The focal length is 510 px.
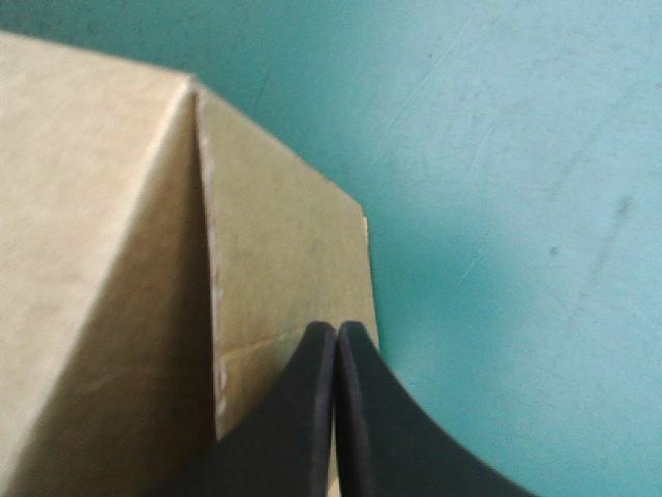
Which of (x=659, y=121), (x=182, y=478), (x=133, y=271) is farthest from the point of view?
(x=659, y=121)

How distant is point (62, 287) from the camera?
81 mm

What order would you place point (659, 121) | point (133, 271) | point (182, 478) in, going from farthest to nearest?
point (659, 121)
point (133, 271)
point (182, 478)

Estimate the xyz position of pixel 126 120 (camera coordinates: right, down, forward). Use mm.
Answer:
(-36, -18, 92)

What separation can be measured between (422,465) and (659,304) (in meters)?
0.222

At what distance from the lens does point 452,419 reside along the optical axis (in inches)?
10.34

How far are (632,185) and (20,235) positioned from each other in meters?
0.248

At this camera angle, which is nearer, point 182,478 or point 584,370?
point 182,478

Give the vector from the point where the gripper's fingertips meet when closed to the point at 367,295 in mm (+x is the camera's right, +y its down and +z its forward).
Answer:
(17, 3, 130)

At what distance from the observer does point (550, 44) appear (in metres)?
0.248

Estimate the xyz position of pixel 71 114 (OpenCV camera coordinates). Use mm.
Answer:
(-47, -20, 93)

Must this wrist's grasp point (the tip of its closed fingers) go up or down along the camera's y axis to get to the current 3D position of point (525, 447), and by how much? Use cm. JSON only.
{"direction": "down", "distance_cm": 7.8}

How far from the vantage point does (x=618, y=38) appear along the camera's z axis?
24.0 centimetres

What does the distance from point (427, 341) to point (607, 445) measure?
0.311ft

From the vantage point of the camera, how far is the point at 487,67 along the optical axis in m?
0.255

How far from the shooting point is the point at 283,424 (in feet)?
0.252

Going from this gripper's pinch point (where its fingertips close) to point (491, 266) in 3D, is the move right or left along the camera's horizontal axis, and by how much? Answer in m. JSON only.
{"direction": "right", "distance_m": 0.080}

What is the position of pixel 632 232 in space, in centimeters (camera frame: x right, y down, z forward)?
(14.1, 0.4, 24.1)

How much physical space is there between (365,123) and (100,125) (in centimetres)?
19.2

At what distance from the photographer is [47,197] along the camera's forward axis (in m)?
0.087

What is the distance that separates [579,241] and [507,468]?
11.8cm

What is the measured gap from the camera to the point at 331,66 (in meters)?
0.275

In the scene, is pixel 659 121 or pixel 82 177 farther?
pixel 659 121

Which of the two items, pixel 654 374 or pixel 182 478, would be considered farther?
pixel 654 374

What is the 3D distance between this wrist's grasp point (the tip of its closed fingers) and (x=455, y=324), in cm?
15.4

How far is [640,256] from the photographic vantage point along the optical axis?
0.788ft
